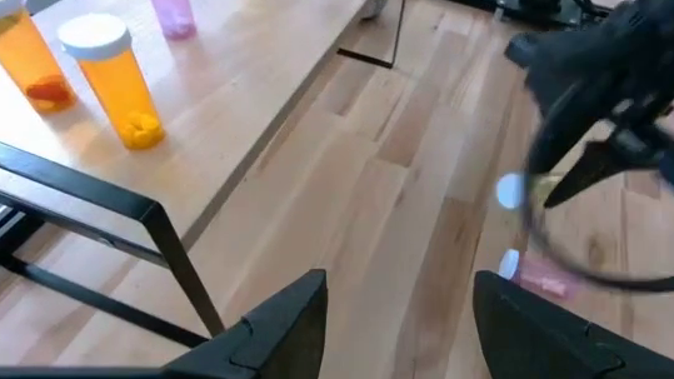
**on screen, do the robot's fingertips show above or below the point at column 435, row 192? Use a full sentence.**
In the photo, the robot's fingertips are below the point at column 435, row 192.

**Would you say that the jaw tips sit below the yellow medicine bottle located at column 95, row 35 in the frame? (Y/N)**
Y.

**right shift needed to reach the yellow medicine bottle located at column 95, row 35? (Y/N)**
N

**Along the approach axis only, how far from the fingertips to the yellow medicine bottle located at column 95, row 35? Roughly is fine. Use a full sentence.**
Along where the gripper points, the separation between its tips and the yellow medicine bottle located at column 95, row 35 is 4 in.

